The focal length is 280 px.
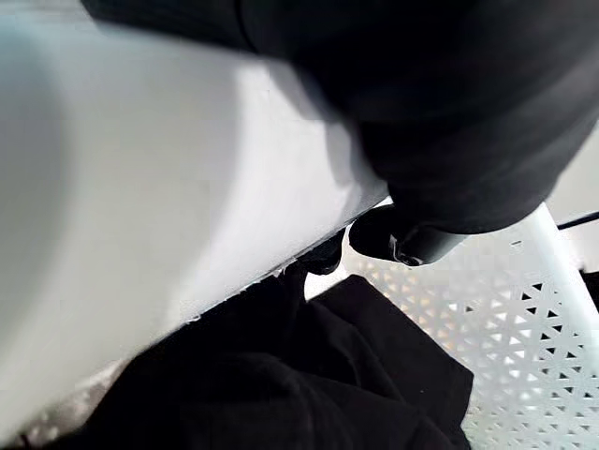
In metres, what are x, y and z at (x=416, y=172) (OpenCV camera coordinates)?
(0.026, -0.014, 0.066)

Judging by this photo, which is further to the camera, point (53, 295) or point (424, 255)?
point (424, 255)

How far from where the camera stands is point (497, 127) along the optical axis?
0.049m

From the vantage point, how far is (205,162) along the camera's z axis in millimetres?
56

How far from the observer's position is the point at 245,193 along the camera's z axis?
2.51 inches

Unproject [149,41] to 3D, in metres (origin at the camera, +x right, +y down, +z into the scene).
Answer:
(-0.025, -0.030, 0.045)

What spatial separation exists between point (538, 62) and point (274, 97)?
0.136 ft

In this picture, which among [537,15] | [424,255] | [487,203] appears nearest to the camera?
[537,15]

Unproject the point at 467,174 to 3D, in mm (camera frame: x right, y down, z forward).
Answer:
(36, -13, 63)

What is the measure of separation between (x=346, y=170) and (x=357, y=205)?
2.1cm

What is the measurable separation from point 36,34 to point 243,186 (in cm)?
3.8

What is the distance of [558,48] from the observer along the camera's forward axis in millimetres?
36

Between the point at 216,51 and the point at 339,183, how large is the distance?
4.2cm

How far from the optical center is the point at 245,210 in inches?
2.52

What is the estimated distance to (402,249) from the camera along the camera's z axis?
0.357 ft

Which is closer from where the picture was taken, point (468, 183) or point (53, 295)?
point (53, 295)

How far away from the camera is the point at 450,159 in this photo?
59 millimetres

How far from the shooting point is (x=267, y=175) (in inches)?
2.55

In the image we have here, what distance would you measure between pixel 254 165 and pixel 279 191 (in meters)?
0.010

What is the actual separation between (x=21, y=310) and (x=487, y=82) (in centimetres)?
7.5

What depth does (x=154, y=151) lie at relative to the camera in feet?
0.167

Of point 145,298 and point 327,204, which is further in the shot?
point 327,204

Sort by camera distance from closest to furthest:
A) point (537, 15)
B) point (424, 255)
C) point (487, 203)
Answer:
point (537, 15) < point (487, 203) < point (424, 255)
